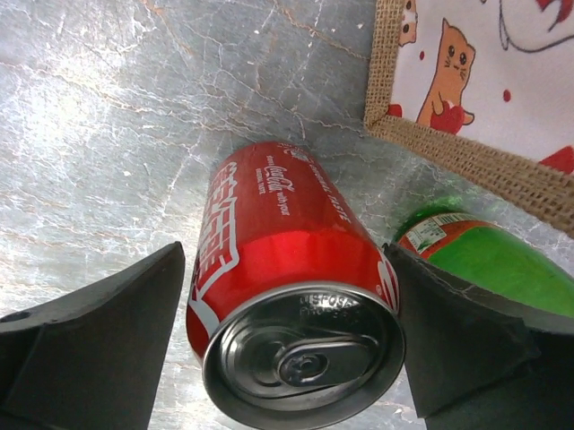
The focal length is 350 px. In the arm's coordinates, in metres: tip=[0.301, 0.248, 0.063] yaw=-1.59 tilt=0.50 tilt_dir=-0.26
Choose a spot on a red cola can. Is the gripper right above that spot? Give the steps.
Red cola can: pixel (287, 269)
Spot straight below the gripper: (282, 255)
Gap right in the picture ≈ -0.006 m
Gap up in the picture ≈ 0.029 m (as if seen from straight overhead; perspective puts the point's pixel below the landing spot)
Picture right, in the arm's axes = (cos(yaw), sin(yaw)) = (cos(-1.59), sin(-1.59)) = (-0.019, -1.000)
Picture up, in the arm's axes = (-sin(yaw), cos(yaw)) = (1.000, -0.019)
Move = gap right × picture right + gap up × picture up = -0.006 × (-0.019, -1.000) + 0.029 × (1.000, -0.019) = (0.029, 0.005) m
Target = tip + move = (0.301, 0.248) + (0.029, 0.005) = (0.330, 0.253) m
Length of the move = √(0.029² + 0.005²) = 0.029 m
Lined up (within 0.02 m)? 0.029 ≥ 0.02, so no
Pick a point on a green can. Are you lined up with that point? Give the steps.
Green can: pixel (489, 260)
Spot straight below the gripper: (282, 255)
Gap right in the picture ≈ 0.091 m
Gap up in the picture ≈ -0.003 m
Picture right, in the arm's axes = (cos(yaw), sin(yaw)) = (cos(-1.59), sin(-1.59)) = (-0.019, -1.000)
Picture up, in the arm's axes = (-sin(yaw), cos(yaw)) = (1.000, -0.019)
Move = gap right × picture right + gap up × picture up = 0.091 × (-0.019, -1.000) + (-0.003) × (1.000, -0.019) = (-0.005, -0.091) m
Target = tip + move = (0.301, 0.248) + (-0.005, -0.091) = (0.296, 0.157) m
Length of the move = √((-0.005)² + (-0.091)²) = 0.091 m
Lined up (within 0.02 m)? 0.091 ≥ 0.02, so no
